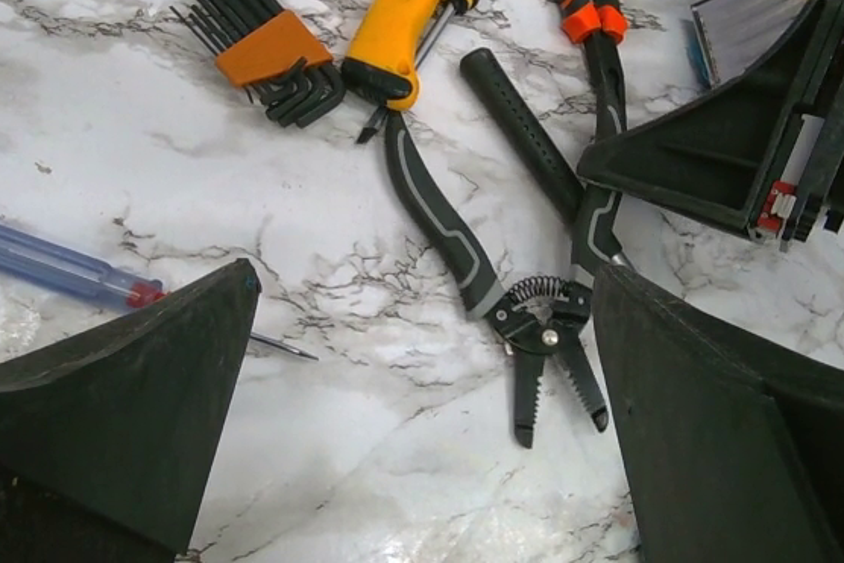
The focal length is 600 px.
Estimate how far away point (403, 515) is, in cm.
23.8
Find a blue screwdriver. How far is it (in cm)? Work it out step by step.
Location: (53, 264)
Edge pixels: (52, 288), (66, 250)
Apparent size = sqrt((66 - 52)^2 + (288 - 250)^2) = 40 px
True size ≈ 1.4 cm
Distance = focal length * true size / apparent size = 600 * 1.4 / 40 = 21.0 cm
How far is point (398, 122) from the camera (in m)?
0.280
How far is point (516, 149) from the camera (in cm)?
31.4
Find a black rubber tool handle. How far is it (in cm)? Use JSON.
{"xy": [524, 131], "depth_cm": 30.4}
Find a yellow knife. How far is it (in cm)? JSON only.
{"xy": [404, 3], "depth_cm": 28.8}
